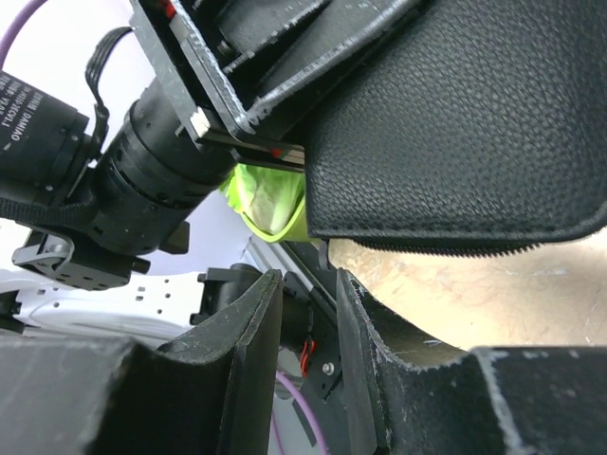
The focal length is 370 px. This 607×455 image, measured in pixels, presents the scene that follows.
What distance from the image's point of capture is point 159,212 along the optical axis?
0.666ft

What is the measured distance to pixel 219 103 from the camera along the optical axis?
13.4 centimetres

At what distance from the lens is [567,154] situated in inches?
3.79

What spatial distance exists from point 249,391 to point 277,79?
0.354ft

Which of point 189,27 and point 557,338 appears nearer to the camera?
point 189,27

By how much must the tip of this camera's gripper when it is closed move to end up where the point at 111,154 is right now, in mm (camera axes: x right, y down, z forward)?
(-101, -59, 41)

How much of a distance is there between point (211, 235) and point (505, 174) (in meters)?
0.656

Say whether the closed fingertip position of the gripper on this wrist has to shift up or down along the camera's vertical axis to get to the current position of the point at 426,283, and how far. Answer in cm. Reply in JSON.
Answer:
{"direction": "down", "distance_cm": 3.1}

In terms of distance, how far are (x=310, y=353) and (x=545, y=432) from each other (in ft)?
1.483

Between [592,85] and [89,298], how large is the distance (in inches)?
17.48

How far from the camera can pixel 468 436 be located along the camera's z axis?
0.107 feet

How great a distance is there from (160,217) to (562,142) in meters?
0.186

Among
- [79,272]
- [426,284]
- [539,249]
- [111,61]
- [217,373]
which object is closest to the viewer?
[217,373]

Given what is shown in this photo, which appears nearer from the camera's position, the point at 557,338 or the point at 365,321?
the point at 365,321

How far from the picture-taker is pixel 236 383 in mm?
61

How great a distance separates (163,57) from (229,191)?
0.421 m

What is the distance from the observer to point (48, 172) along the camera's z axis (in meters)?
0.178

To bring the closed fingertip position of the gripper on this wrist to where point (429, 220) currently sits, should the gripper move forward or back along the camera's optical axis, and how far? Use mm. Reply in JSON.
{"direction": "back", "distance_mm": 33}

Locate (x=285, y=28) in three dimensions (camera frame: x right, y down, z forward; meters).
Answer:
(-0.009, -0.072, 0.131)

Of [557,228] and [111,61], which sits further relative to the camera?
[111,61]

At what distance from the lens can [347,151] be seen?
133 millimetres

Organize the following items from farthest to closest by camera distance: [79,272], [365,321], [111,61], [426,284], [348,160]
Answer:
[111,61] > [426,284] > [79,272] > [348,160] > [365,321]

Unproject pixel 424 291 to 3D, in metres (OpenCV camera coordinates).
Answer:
(0.110, 0.056, 0.361)

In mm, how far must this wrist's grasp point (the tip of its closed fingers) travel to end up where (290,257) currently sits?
450

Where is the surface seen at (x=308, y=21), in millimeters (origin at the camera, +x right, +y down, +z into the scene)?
(-1, -75, 131)

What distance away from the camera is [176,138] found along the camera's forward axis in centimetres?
17.1

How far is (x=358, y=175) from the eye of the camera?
0.130 meters
